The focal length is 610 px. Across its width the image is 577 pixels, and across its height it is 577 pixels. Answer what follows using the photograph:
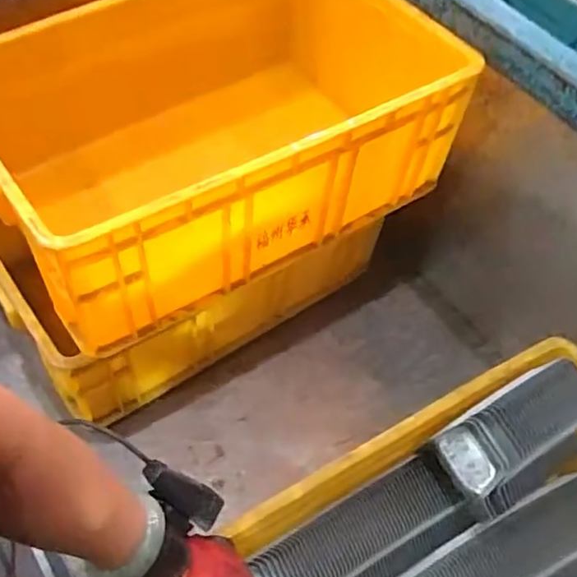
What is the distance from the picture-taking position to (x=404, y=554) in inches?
25.00

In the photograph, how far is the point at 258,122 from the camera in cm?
80.7

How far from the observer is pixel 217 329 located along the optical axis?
76.7 centimetres

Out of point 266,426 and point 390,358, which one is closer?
point 266,426

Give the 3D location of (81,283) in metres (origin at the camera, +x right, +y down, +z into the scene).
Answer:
(-0.184, -0.005, 0.529)

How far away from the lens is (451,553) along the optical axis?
2.098 ft

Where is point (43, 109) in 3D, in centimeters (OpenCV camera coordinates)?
(-28.4, -20.6, 69.7)

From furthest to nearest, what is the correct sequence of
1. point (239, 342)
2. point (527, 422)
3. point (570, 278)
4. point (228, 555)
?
point (239, 342) > point (570, 278) > point (527, 422) > point (228, 555)

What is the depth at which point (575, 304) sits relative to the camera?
2.494ft

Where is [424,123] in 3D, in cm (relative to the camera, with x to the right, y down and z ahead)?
(13.8, -16.9, 66.0)

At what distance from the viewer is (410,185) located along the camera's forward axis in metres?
0.743

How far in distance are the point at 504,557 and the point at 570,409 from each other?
16.9 cm

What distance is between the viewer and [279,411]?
793mm

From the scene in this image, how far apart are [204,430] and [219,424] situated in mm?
21

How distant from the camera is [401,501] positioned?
0.666m

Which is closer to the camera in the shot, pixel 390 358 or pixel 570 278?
pixel 570 278

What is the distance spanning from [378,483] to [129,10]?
57.9cm

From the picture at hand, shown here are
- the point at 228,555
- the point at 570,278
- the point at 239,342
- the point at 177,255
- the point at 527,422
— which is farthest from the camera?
the point at 239,342

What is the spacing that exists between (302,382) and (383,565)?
261 mm

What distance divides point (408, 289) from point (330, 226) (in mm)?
265

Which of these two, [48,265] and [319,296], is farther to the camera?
[319,296]

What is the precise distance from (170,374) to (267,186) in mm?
314

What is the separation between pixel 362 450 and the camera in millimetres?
597
